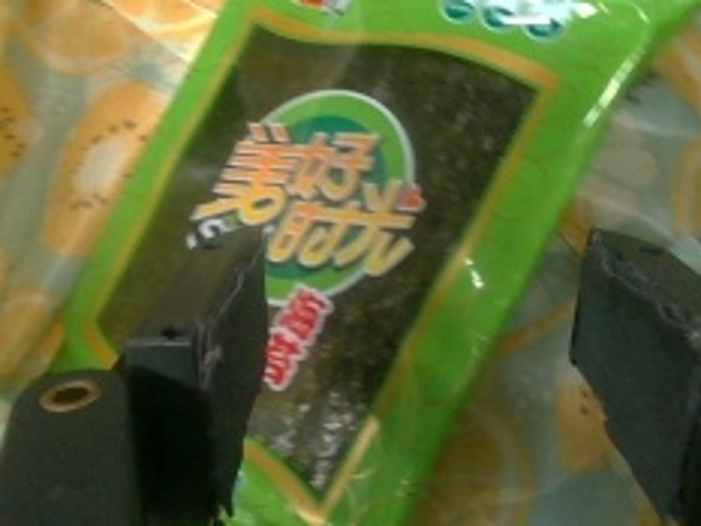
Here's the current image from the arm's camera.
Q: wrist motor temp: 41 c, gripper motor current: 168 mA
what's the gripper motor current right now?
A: 168 mA
Q: Which is farther out, the surface at (326, 193) or the surface at (172, 473)?
A: the surface at (326, 193)
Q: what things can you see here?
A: a green packet with chinese writing, a fruit-patterned cloth under it, and two black gripper jaws.
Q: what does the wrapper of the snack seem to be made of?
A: shiny plastic
Q: how far away is the green seaweed packet at (368, 235) from the camera in this shot
A: 13.8 cm
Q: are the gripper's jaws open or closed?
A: open
Q: i need the depth for the surface at (561, 524)
A: 13.8 cm
